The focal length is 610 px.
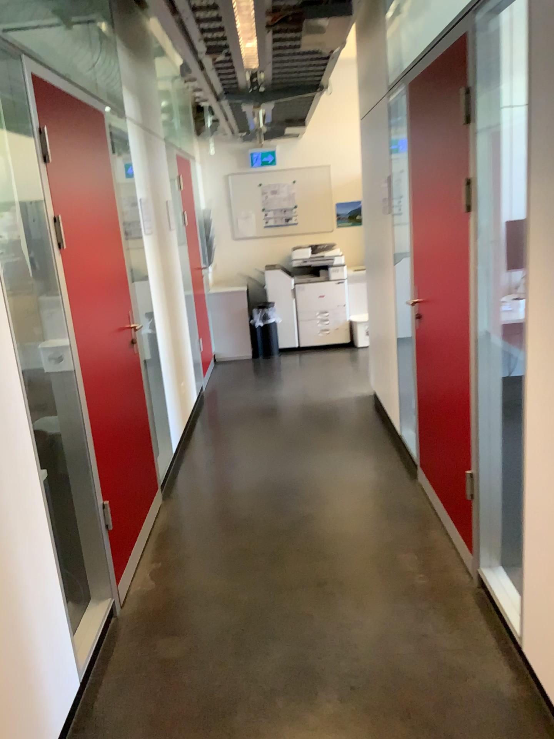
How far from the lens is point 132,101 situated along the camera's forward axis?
3812mm

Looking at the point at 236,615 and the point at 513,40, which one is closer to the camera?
the point at 513,40

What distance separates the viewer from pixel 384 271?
394 centimetres

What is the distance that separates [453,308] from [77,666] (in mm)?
1957

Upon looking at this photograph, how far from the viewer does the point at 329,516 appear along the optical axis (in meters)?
3.20

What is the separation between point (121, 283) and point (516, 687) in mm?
2450

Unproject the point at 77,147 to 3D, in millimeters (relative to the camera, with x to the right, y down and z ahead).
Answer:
(-831, -899, 2576)

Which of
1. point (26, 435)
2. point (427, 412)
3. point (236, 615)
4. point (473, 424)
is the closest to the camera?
point (26, 435)

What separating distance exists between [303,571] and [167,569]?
64 centimetres

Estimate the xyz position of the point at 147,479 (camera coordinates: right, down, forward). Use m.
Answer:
(-0.70, 0.64, 3.32)

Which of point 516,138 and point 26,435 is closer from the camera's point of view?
point 26,435

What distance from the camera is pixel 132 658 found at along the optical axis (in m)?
2.30

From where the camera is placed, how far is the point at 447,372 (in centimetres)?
263

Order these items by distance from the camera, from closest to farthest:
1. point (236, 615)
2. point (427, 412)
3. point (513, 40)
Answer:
point (513, 40)
point (236, 615)
point (427, 412)

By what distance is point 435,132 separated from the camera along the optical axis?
2.50 m

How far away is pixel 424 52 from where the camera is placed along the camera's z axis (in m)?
2.46

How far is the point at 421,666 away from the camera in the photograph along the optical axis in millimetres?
2121

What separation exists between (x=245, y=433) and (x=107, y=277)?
1904mm

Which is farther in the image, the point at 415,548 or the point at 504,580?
the point at 415,548

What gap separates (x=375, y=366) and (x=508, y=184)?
2617mm

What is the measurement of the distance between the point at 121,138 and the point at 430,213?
6.42 ft

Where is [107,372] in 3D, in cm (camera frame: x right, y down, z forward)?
(-78, 5, 282)

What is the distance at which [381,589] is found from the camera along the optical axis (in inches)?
101
